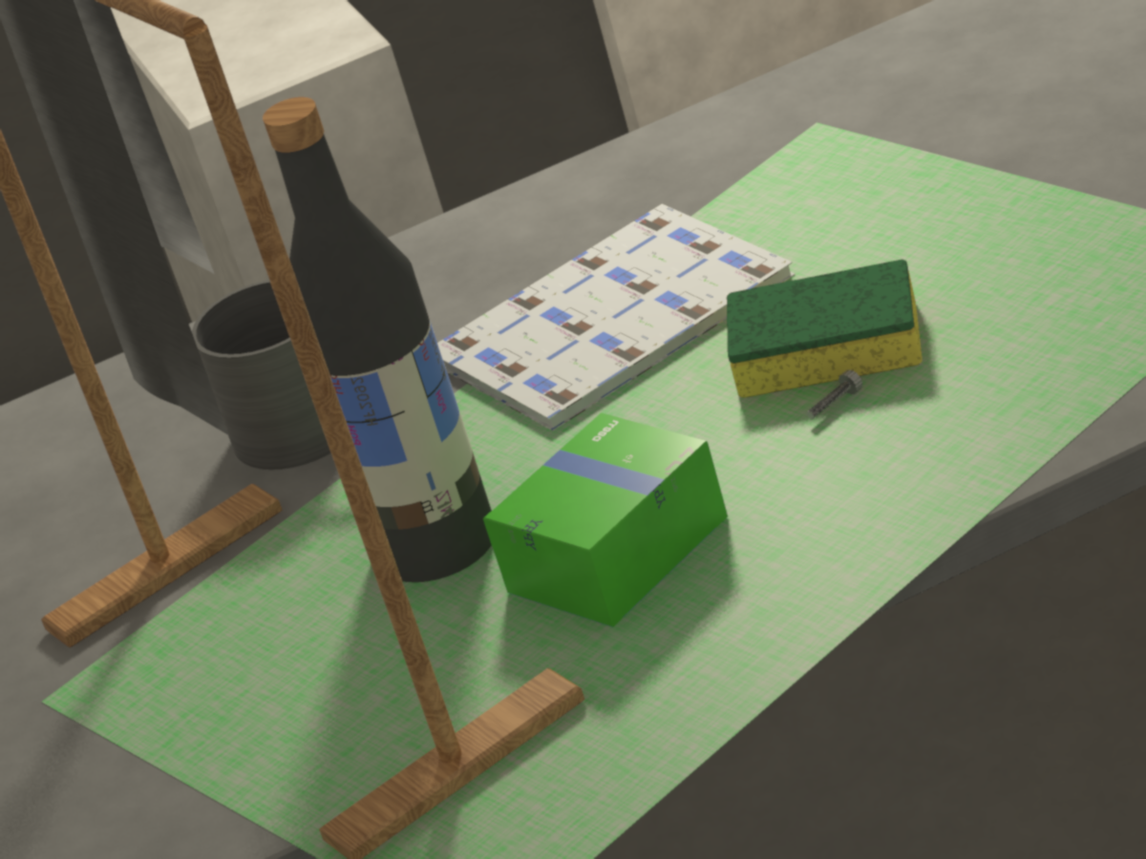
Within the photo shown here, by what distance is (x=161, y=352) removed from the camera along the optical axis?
66.19 inches

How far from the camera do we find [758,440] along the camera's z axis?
6.181ft

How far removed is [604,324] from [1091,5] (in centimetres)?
46.7

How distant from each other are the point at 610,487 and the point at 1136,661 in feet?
4.607

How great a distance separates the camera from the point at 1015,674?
121.96 inches

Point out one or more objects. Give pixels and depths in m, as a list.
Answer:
- book [607, 315]: 2.023 m
- sponge [822, 328]: 1.906 m

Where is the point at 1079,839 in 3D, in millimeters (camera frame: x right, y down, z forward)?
(465, 377, 2886)

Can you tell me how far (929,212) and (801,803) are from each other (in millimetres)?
1093

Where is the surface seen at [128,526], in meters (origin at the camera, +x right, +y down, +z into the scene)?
(-0.280, 0.061, 1.979)

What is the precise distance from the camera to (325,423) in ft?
5.131

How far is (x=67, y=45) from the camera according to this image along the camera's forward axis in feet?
5.124

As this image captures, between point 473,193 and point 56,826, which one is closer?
point 56,826

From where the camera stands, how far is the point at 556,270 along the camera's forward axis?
6.841 feet

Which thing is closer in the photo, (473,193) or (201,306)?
(201,306)

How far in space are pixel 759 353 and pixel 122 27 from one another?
147.1 cm

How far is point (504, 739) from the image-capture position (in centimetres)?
169.3

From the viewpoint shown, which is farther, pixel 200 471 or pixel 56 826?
pixel 200 471

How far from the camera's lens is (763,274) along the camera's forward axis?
2.017m
